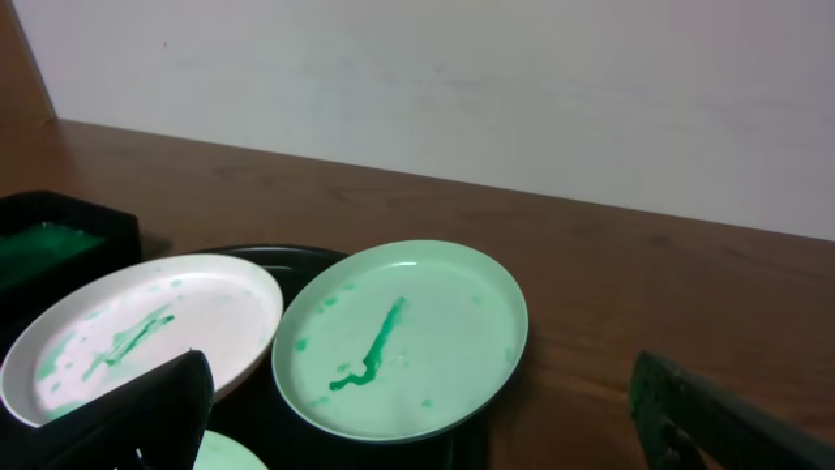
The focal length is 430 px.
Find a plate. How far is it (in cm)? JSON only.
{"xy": [398, 345], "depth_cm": 31.3}
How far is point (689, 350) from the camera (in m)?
0.340
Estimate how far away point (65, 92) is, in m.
0.855
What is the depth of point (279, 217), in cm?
52.5
